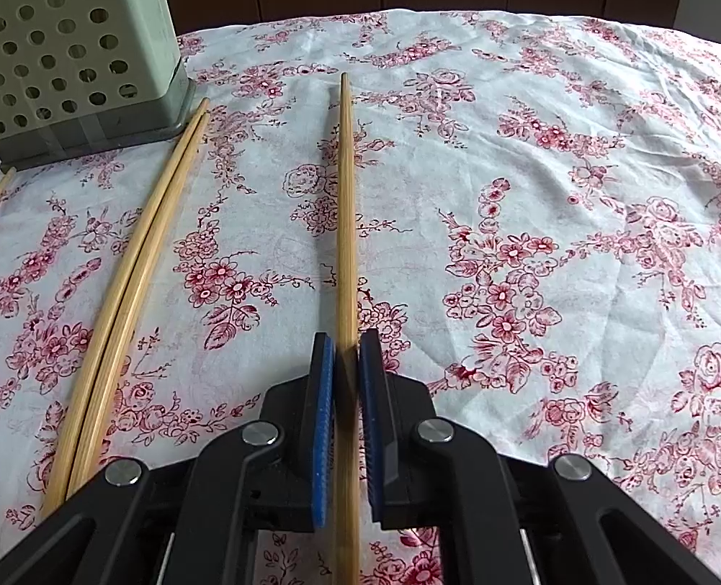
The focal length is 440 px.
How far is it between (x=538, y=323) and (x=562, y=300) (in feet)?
0.044

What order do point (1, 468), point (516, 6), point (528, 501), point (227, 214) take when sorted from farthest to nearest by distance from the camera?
point (516, 6), point (227, 214), point (1, 468), point (528, 501)

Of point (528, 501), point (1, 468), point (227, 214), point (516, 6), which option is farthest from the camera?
point (516, 6)

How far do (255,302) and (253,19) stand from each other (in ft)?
4.323

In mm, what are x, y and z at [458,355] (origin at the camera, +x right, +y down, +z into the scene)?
(29, 19, 132)

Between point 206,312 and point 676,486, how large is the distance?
0.531 feet

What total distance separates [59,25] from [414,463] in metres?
0.212

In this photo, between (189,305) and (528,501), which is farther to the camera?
(189,305)

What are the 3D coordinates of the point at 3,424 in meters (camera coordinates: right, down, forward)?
(-0.126, 0.053, 0.116)

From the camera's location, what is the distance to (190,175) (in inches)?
7.20

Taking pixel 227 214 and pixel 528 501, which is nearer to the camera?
pixel 528 501

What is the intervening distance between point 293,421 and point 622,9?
1711 mm

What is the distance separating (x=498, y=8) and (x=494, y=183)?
134.8 cm

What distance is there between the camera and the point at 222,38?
0.261 meters

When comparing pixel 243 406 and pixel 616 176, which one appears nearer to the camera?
pixel 243 406

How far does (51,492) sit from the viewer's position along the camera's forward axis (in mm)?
102

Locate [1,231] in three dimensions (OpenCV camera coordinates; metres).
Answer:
(-0.180, -0.024, 0.169)

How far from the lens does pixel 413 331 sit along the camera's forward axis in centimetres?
13.7

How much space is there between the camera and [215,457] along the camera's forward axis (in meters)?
0.071

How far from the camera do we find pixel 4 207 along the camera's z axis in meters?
0.178

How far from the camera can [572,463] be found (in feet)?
0.222

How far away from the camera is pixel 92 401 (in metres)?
0.118

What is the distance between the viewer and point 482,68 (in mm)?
228
